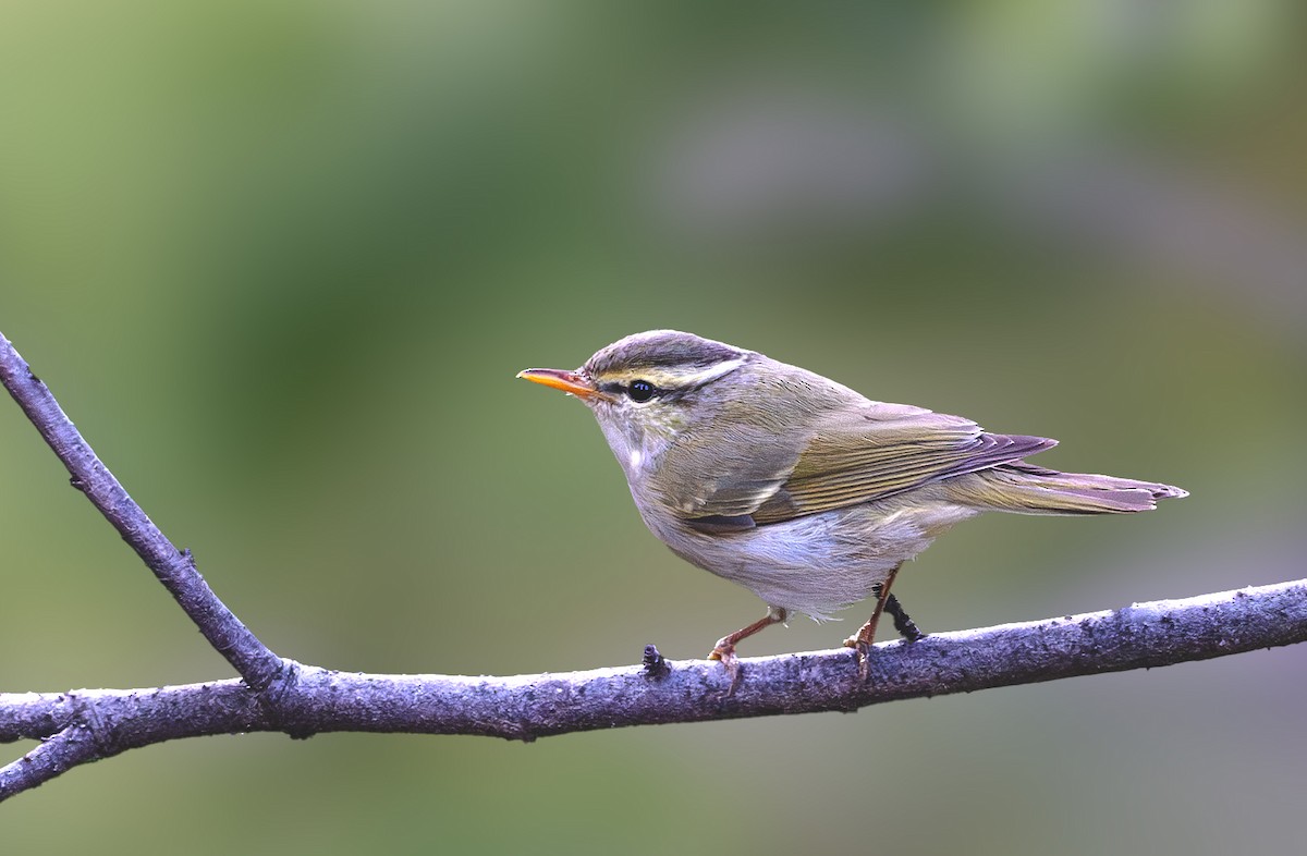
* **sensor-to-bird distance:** 0.26 meters
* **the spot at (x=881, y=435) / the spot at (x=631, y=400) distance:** 0.04 meters
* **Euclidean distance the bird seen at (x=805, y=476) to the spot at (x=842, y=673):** 0.03 meters
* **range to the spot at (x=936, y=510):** 0.25 meters
